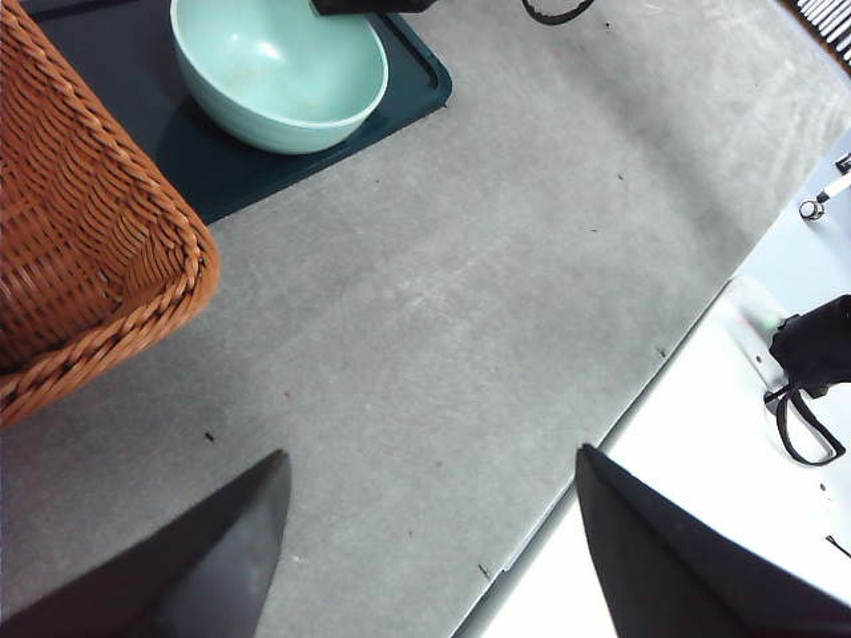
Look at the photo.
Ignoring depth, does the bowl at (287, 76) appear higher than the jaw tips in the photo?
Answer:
yes
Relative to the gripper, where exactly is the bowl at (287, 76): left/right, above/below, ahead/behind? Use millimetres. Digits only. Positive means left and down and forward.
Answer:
[+98, -81, +323]
